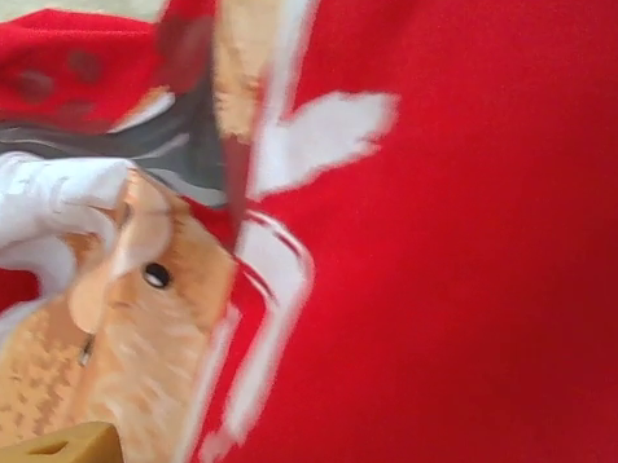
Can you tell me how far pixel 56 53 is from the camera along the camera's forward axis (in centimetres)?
22.5

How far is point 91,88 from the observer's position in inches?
9.00

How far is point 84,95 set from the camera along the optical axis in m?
0.23

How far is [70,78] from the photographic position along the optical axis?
227 mm

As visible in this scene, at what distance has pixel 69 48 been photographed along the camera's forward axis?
0.23 meters

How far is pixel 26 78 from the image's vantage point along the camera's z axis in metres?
0.22
